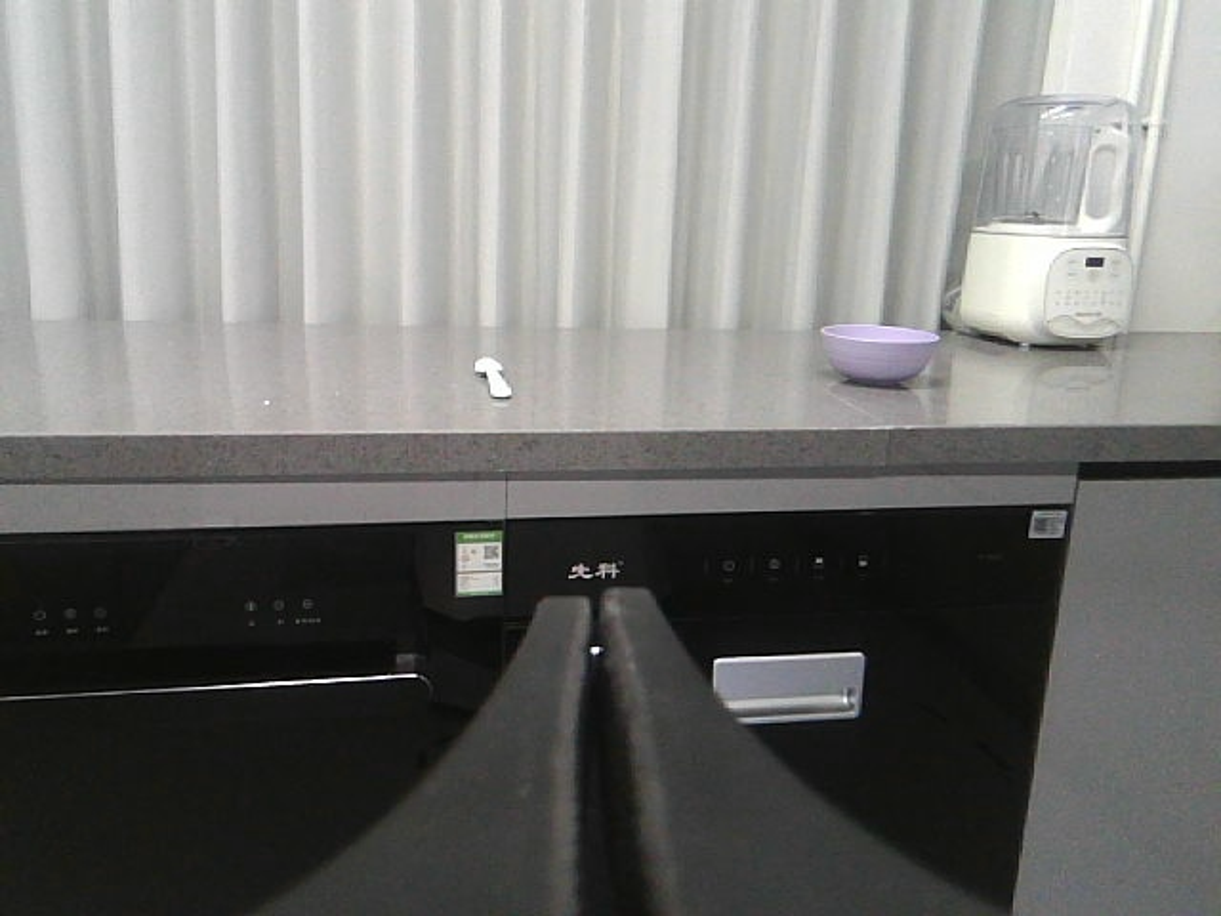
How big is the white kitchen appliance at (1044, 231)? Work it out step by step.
Real span ~ 36.1 cm
Edges: (1043, 344), (1047, 96)
Span in pixels = sqrt((1047 - 1043)**2 + (344 - 96)**2) = 248 px
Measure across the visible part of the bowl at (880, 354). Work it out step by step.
Real span ~ 11.7 cm
Edges: (828, 354), (931, 354)
Span in pixels = 931 - 828 = 103 px
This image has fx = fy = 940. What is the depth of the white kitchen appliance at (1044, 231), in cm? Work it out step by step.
Distance = focal length * real span / span in pixels = 940 * 36.1 / 248 = 136.8 cm
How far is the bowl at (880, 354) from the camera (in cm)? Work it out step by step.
Distance = focal length * real span / span in pixels = 940 * 11.7 / 103 = 106.8 cm
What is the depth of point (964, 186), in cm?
153.2
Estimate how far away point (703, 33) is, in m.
1.451
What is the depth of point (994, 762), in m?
1.032
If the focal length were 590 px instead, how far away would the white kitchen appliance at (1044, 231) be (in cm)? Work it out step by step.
Distance = focal length * real span / span in pixels = 590 * 36.1 / 248 = 85.9 cm
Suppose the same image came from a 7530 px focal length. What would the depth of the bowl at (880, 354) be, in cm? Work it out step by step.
Distance = focal length * real span / span in pixels = 7530 * 11.7 / 103 = 855.3 cm
